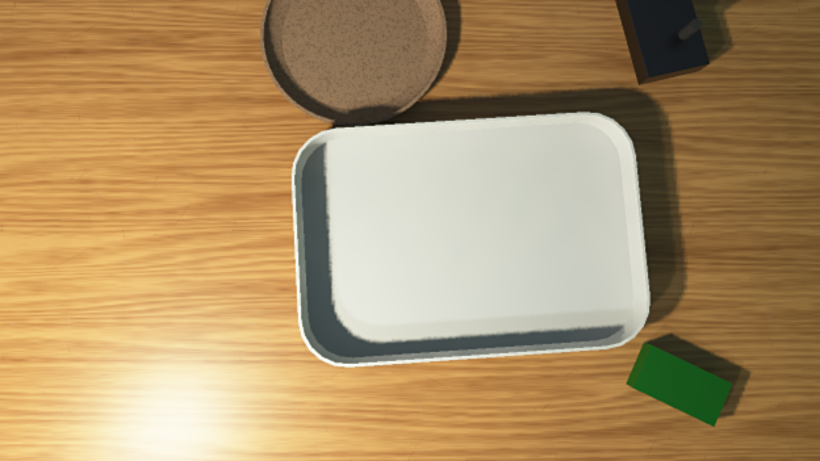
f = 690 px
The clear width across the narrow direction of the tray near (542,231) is 0.17 m.
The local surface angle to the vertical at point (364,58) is 90°.
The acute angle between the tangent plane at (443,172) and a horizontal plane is 0°.
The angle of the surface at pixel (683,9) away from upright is 90°.
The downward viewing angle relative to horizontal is 88°.
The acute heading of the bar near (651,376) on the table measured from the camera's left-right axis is 26°.
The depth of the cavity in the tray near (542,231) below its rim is 0.03 m.
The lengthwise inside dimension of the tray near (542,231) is 0.25 m.
